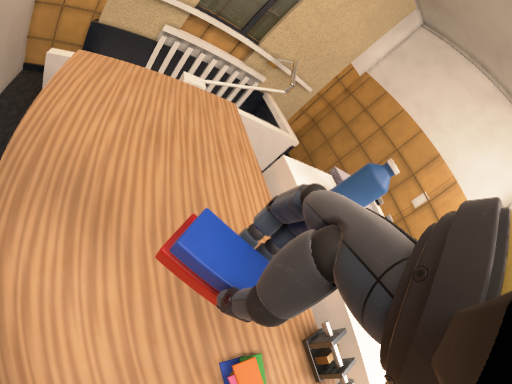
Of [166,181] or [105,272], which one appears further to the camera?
[166,181]

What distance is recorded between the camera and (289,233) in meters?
0.152

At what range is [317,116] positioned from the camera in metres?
2.421

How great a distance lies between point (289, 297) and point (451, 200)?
2070mm

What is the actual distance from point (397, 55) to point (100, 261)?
2.869 meters

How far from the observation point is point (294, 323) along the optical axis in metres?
0.311

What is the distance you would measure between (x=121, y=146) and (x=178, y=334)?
0.289 metres

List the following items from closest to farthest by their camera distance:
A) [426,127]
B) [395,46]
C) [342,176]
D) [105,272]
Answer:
[105,272] < [342,176] < [426,127] < [395,46]

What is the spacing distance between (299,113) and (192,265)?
2515 mm

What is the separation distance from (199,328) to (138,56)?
5.640ft

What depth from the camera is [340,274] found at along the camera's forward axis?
5.6cm

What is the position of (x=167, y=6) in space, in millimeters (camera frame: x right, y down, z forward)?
(-609, -1276, 904)

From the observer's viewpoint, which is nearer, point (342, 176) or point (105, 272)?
point (105, 272)

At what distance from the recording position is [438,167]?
1.344 metres

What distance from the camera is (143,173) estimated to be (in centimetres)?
28.6

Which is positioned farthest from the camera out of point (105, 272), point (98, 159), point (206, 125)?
point (206, 125)

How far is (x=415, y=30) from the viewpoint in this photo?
1380 mm

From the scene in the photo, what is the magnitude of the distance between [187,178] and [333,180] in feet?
1.804

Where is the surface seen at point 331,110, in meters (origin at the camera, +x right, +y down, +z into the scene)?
(0.925, -0.999, 2.262)

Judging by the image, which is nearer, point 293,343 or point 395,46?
point 293,343

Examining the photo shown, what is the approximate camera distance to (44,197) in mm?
157

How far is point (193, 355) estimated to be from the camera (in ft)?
0.609

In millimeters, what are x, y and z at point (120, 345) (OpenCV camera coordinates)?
(-145, 164, 141)
